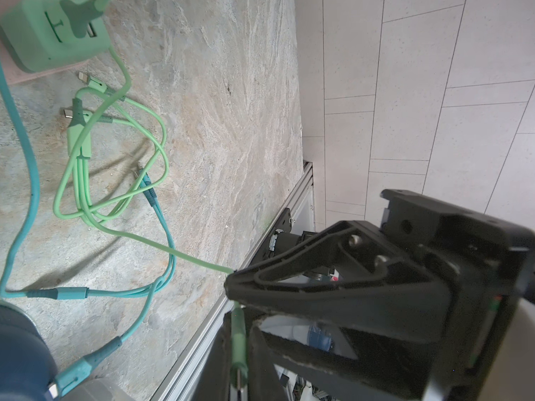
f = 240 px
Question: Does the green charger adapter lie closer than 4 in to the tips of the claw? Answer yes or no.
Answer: no

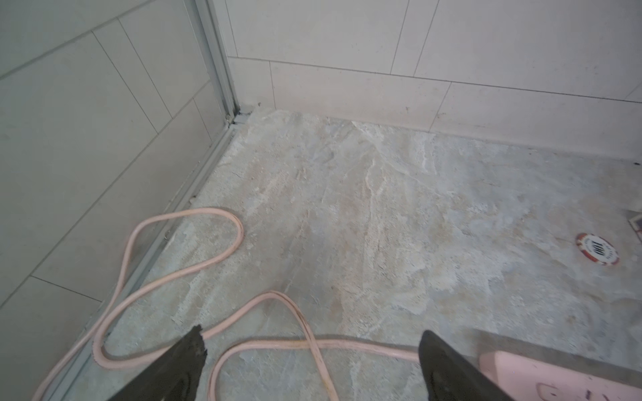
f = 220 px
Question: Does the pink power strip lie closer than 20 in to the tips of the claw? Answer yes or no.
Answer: yes

